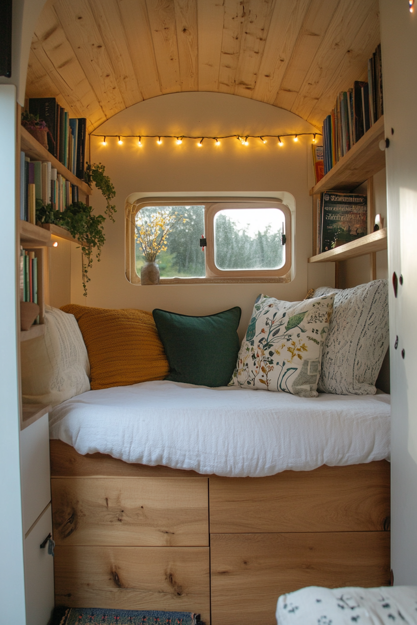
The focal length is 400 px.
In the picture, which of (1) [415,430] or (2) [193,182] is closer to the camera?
(1) [415,430]

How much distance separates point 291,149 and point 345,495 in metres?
1.85

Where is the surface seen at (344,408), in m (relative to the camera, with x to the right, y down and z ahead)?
(0.46, 0.32, 1.37)

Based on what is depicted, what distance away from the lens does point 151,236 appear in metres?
2.46

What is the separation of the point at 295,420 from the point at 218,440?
262 millimetres

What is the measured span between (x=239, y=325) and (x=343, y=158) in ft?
3.24

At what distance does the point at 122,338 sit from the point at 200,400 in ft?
1.82

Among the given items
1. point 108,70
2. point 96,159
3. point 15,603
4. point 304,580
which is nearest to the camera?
point 15,603

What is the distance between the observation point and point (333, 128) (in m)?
1.95

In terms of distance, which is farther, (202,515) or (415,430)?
(202,515)

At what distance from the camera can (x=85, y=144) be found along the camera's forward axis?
87.5 inches

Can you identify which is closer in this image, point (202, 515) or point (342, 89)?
point (202, 515)

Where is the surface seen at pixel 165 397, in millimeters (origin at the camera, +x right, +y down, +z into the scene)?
(-167, 329, 1562)

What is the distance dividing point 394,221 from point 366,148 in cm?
52

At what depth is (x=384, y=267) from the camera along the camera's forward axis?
5.95 ft

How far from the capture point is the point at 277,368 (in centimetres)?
168

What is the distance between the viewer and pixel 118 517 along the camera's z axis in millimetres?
1338

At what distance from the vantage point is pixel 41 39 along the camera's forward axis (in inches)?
62.1

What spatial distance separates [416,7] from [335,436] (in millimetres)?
1239

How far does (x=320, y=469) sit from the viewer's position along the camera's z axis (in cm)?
133

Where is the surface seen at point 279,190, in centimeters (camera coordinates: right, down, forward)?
(41, -70, 233)

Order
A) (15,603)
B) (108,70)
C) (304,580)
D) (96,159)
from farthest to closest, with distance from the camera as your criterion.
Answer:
1. (96,159)
2. (108,70)
3. (304,580)
4. (15,603)

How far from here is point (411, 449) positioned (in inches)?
44.9
